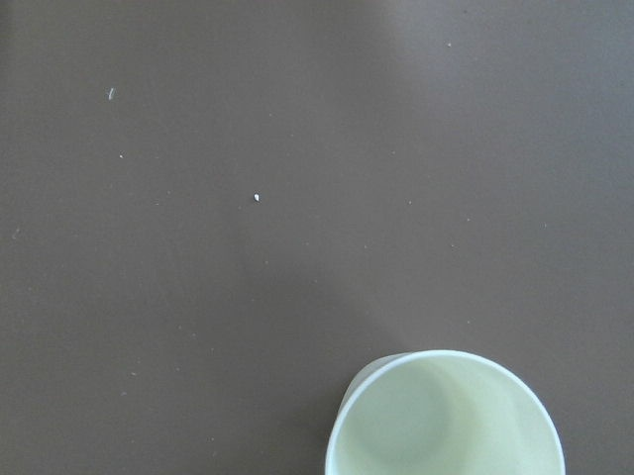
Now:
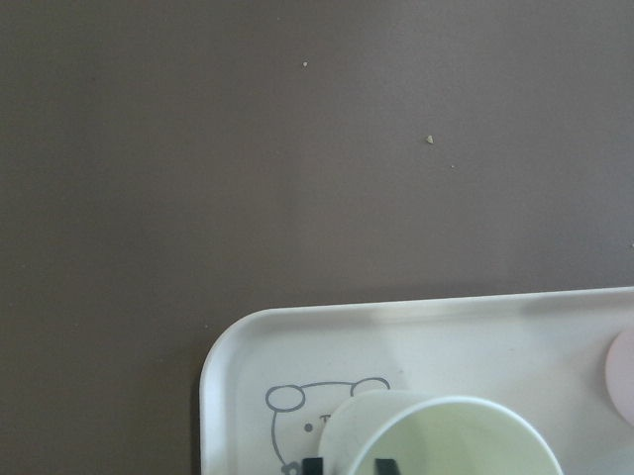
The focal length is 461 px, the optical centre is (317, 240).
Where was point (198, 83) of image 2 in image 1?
out of view
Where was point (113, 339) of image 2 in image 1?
out of view
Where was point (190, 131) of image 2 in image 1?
out of view
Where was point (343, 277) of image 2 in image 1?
out of view
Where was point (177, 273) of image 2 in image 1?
out of view
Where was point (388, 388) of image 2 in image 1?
out of view
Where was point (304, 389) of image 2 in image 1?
out of view
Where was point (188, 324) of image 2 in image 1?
out of view
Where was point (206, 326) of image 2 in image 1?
out of view
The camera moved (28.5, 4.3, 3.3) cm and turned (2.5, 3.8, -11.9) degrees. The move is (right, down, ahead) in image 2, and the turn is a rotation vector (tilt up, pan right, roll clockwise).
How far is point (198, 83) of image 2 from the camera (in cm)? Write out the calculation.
Match in image 1: out of view, so can't triangulate
Depth by eye ≈ 24.6 cm
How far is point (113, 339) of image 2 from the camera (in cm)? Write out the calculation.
Match in image 1: out of view, so can't triangulate
Depth by eye ≈ 21.8 cm
